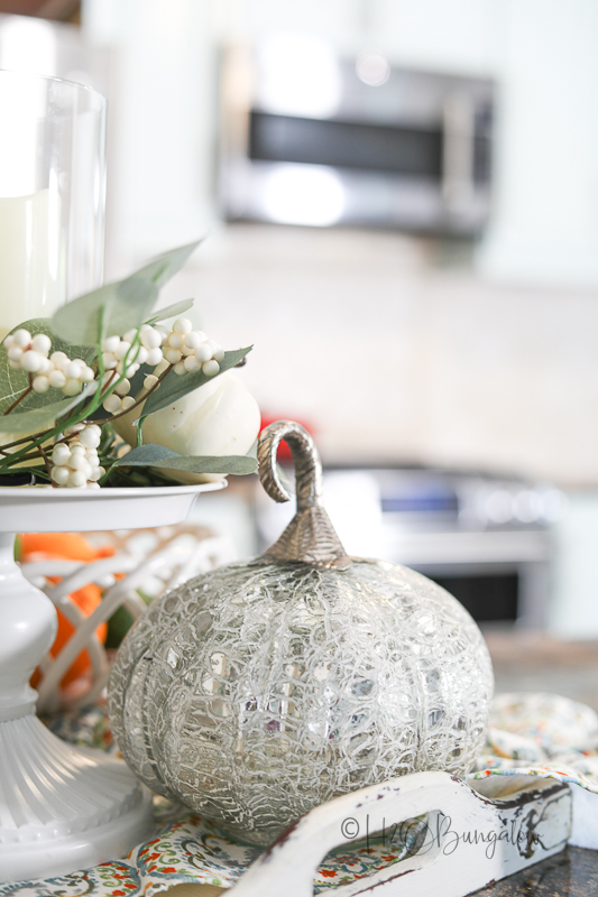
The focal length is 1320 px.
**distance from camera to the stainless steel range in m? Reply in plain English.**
The stainless steel range sits about 3.46 m away.

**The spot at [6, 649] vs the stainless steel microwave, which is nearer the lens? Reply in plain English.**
Closer: the spot at [6, 649]

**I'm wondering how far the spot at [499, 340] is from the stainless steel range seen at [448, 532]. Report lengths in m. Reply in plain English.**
I get 1.22 m.

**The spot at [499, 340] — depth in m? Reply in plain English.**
It's roughly 4.49 m from the lens.

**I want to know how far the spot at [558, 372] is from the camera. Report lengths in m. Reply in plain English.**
It's about 4.60 m away.

